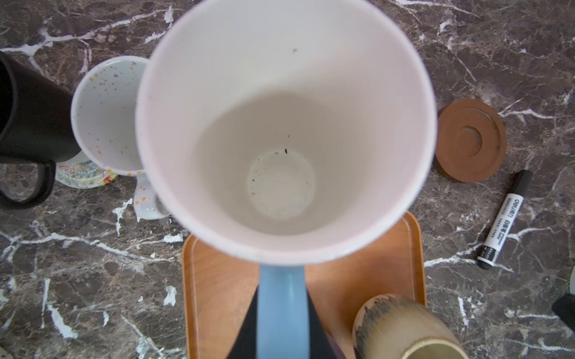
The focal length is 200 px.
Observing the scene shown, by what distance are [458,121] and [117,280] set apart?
1.607ft

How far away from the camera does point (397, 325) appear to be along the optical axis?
0.650 feet

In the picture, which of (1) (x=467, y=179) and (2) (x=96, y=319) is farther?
(1) (x=467, y=179)

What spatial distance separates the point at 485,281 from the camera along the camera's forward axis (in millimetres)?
287

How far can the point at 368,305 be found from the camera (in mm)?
237

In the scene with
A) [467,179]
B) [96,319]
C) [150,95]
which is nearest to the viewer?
[150,95]

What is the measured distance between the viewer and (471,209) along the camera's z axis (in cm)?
28.8

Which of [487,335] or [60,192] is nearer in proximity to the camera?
[60,192]

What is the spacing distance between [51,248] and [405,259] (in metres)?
0.45

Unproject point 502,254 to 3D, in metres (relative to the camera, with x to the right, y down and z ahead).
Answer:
(0.322, 0.102, 0.290)

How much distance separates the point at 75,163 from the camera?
0.23 metres

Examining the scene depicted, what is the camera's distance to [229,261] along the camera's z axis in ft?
0.84

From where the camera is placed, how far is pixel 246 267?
25.8 cm

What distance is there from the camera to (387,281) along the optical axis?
0.892 ft

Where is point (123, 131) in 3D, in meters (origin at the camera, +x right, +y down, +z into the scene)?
(-0.159, -0.045, 0.204)

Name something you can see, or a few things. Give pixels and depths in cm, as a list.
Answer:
- speckled cup [106,115]: 18.2 cm
- cream coaster [78,173]: 24.2 cm

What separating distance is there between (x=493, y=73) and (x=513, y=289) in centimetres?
29.7

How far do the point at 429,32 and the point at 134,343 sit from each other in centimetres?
55.7
